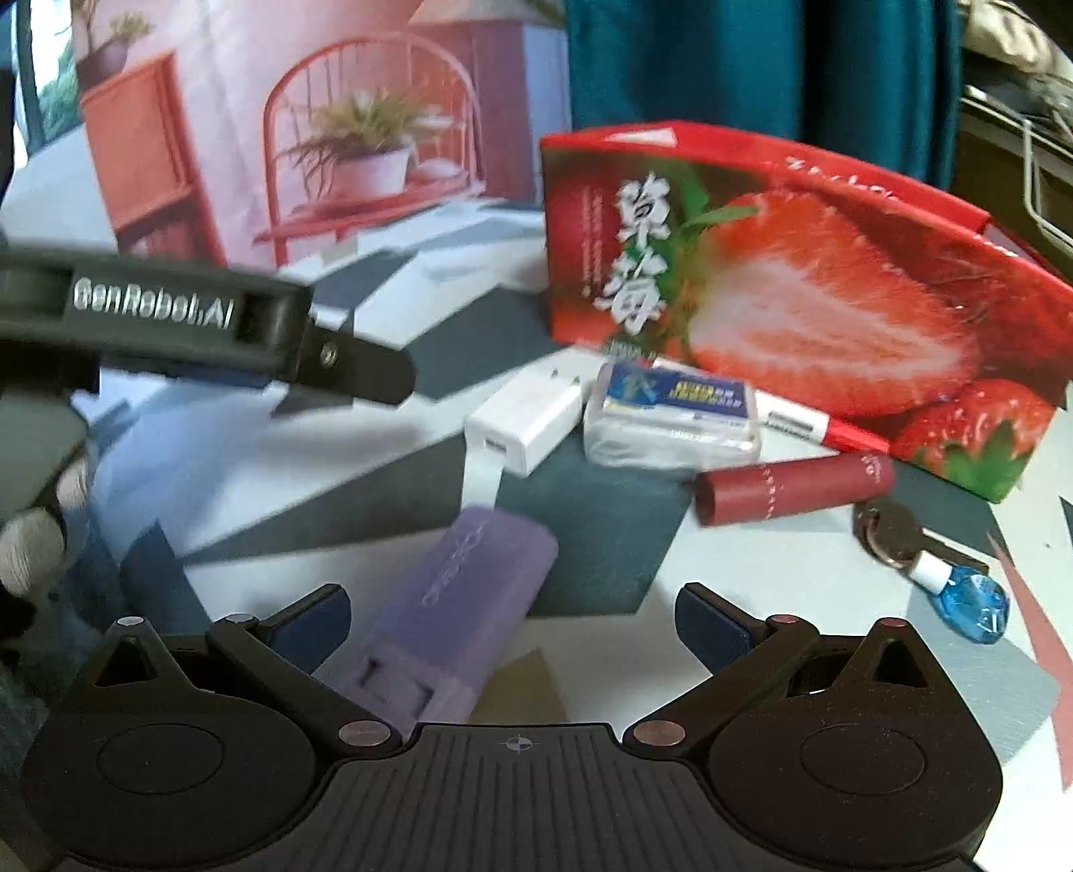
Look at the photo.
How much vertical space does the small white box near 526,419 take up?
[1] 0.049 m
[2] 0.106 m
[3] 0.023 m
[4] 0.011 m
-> [3]
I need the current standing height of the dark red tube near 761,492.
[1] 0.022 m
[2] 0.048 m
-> [1]
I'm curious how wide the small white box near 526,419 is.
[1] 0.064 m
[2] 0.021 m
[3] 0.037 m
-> [3]
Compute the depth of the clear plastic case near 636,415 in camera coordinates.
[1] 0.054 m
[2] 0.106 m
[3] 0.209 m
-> [3]
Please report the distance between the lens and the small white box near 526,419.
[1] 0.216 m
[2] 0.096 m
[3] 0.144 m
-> [1]
